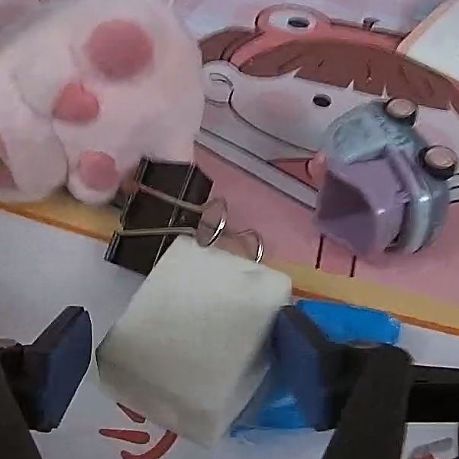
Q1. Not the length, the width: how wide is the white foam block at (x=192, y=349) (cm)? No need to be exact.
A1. 4 cm

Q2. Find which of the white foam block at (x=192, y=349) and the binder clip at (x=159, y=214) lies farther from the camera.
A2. The binder clip

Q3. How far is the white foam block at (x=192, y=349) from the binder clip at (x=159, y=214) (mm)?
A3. 61 mm

